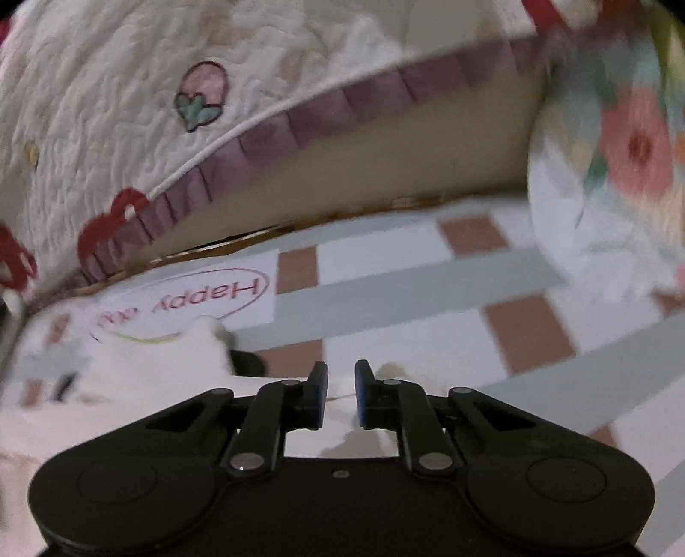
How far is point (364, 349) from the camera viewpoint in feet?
0.855

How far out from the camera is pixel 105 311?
0.362 metres

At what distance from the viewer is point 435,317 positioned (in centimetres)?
27.0

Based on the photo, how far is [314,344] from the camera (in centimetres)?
27.3

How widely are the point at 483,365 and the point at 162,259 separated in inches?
16.81

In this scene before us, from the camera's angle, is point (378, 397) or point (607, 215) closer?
point (378, 397)

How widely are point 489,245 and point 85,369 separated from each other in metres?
0.498

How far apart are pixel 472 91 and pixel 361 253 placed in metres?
0.226

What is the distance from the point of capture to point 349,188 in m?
0.373

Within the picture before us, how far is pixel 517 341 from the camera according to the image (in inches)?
9.31

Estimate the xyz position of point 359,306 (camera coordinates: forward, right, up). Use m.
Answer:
(0.293, 0.016, -0.013)

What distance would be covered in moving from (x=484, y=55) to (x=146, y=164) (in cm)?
39.7

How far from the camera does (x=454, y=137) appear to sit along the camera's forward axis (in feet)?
1.079

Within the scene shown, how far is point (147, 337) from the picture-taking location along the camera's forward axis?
311 mm

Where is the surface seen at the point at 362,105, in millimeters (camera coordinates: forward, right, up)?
(285, 21, 190)

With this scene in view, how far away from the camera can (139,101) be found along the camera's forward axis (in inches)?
10.13

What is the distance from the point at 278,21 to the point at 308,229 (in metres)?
0.254

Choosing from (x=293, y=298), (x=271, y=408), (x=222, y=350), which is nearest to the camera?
(x=271, y=408)

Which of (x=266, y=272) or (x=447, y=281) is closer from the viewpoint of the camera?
(x=447, y=281)

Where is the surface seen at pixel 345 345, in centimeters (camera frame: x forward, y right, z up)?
(26.7, 0.3, -4.4)

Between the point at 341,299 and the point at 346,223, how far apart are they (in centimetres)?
12.8

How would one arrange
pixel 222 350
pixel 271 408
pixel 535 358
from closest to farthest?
pixel 271 408, pixel 535 358, pixel 222 350
